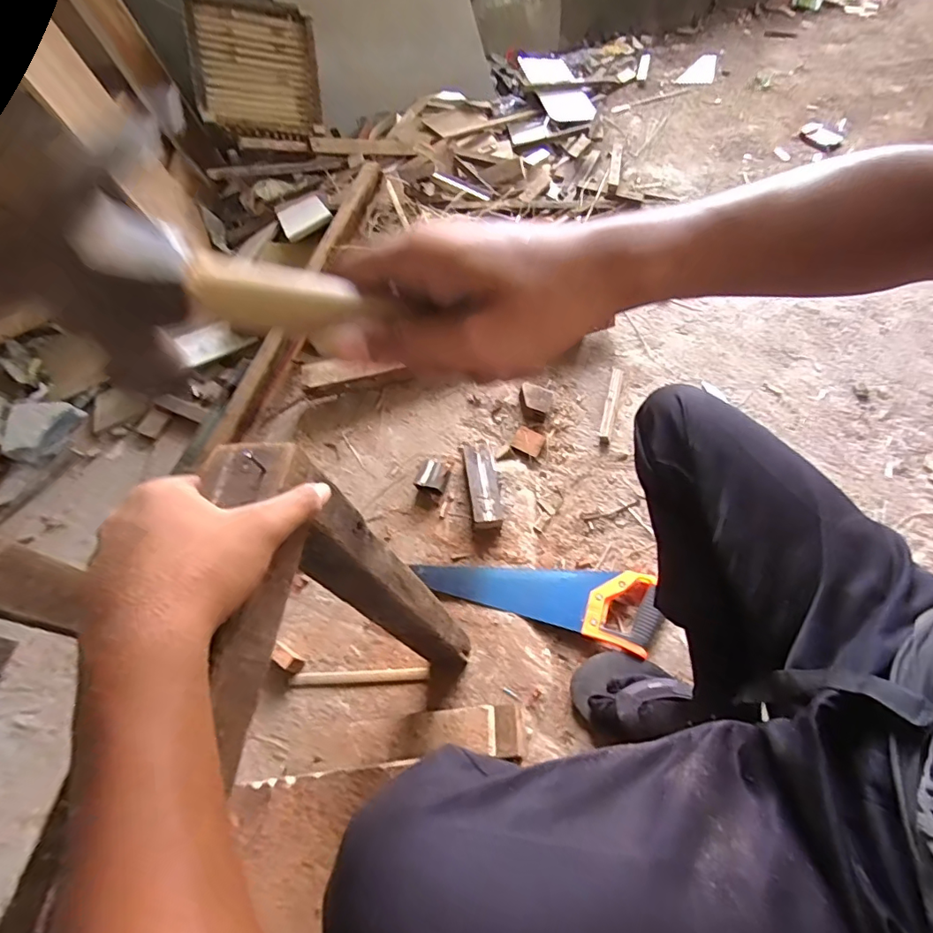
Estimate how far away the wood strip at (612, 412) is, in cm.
100.1
